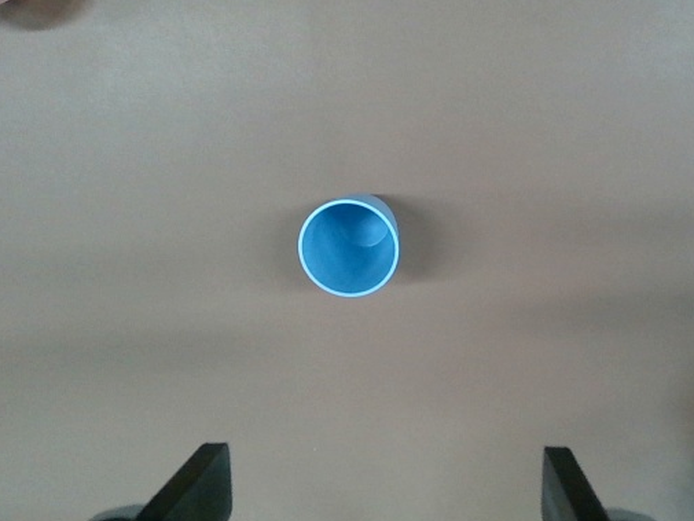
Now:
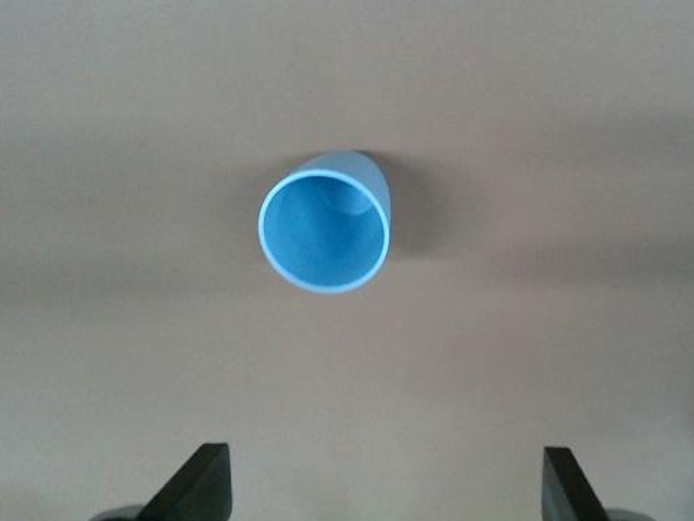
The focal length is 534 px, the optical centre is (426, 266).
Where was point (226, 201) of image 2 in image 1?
[265, 241]
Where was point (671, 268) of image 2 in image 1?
[632, 278]
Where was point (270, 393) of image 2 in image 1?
[299, 411]
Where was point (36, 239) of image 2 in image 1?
[107, 281]
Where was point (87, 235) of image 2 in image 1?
[150, 275]
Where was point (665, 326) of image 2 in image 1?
[635, 329]
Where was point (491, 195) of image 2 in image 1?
[479, 225]
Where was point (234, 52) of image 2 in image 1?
[274, 124]
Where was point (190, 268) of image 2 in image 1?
[233, 300]
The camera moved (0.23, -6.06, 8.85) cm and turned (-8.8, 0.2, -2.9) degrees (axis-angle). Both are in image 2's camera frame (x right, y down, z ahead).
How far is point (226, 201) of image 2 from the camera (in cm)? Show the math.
Match in image 1: (265, 241)
Lens distortion: small
With the camera's turn undone = (265, 241) rotated by (8.8, -0.2, 2.9) degrees = (263, 149)
Shift in y = 149 − 201 = -52 px
Pixels from centre = 149 − 266 = -117 px
Depth = (focal length × move down − pixels from centre × move ahead) ÷ shift = (534 × (-6.06) − (-117) × 8.85) ÷ (-52) = (-3236.04 − (-1035.45)) ÷ (-52) = -2200.59 ÷ (-52) = 42.3 cm
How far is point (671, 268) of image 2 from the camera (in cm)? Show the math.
Match in image 1: (632, 278)
Lens distortion: small
With the camera's turn undone = (632, 278) rotated by (8.8, -0.2, 2.9) degrees = (632, 206)
Shift in y = 206 − 268 = -62 px
Pixels from centre = 206 − 266 = -60 px
Depth = (focal length × move down − pixels from centre × move ahead) ÷ shift = (534 × (-6.06) − (-60) × 8.85) ÷ (-62) = (-3236.04 − (-531)) ÷ (-62) = -2705.04 ÷ (-62) = 43.6 cm
